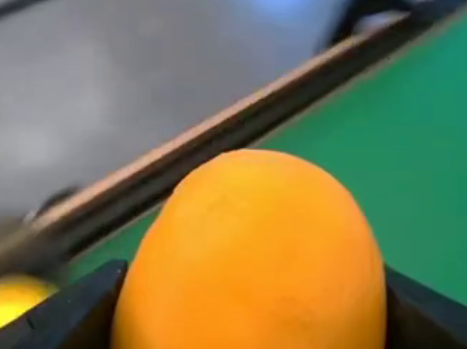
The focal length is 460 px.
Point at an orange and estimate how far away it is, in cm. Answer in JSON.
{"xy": [248, 331], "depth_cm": 7.5}
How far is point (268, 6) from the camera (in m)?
1.689
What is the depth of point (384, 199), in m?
0.338
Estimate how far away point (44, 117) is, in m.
1.333
